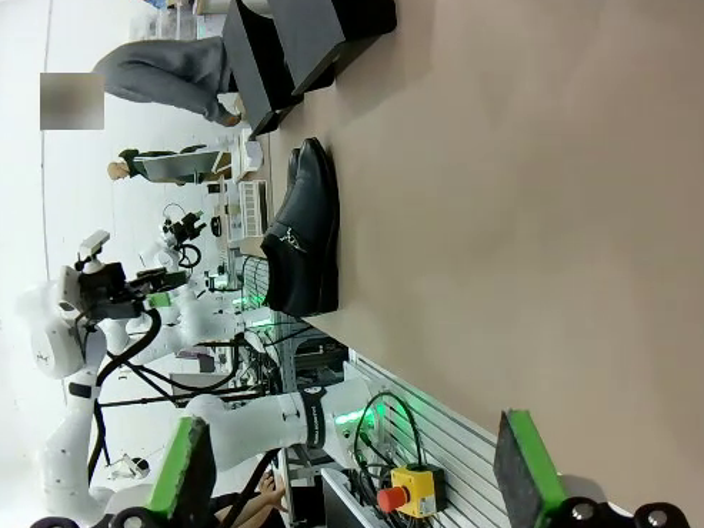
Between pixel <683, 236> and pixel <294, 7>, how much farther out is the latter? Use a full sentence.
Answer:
Pixel <294, 7> is more remote from the camera than pixel <683, 236> by 36.7 centimetres.
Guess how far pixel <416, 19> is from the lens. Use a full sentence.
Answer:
In camera coordinates, pixel <416, 19> has a depth of 47.9 centimetres.
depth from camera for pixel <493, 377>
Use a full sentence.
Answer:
The camera's distance to pixel <493, 377> comes out to 40.5 centimetres.
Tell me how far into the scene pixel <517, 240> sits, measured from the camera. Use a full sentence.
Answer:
From the lens, pixel <517, 240> is about 36.5 centimetres away.
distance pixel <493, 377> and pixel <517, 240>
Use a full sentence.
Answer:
Taking depth into account, pixel <493, 377> and pixel <517, 240> are 11.7 centimetres apart.
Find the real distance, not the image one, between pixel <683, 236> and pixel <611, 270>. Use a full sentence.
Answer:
Pixel <683, 236> and pixel <611, 270> are 5.8 centimetres apart.
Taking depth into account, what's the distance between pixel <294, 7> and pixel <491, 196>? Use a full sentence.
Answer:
The actual distance between pixel <294, 7> and pixel <491, 196> is close to 37.8 centimetres.
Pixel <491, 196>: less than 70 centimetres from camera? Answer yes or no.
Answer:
yes
